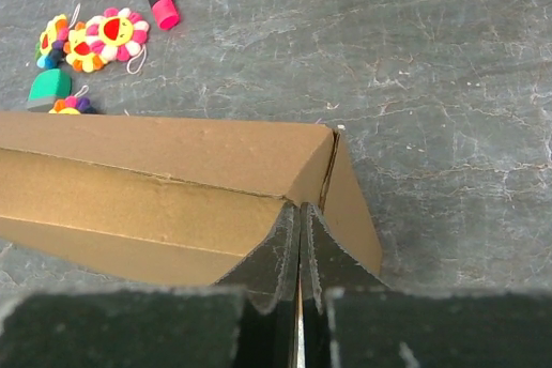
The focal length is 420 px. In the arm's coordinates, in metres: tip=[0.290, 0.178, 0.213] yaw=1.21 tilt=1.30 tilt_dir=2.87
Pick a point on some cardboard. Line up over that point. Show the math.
Cardboard: at (157, 201)
Going straight down, the gripper lands at: (301, 213)
Offset right in the image ≈ -0.071 m
Offset up in the image ≈ 0.015 m
Image right, in the arm's axes = (cos(yaw), sin(yaw)) = (cos(1.21), sin(1.21)) = (0.353, 0.936)
Image up, in the arm's axes = (-sin(yaw), cos(yaw)) = (-0.936, 0.353)
Move = offset right * image right + offset up * image up = -0.071 * (0.353, 0.936) + 0.015 * (-0.936, 0.353) = (-0.039, -0.061) m
Goal = tip + move = (0.290, 0.178) + (-0.039, -0.061) = (0.251, 0.117) m
Length of the move = sqrt((-0.039)^2 + (-0.061)^2) = 0.072 m
Lined up already (within 0.02 m)? 0.072 >= 0.02, so no
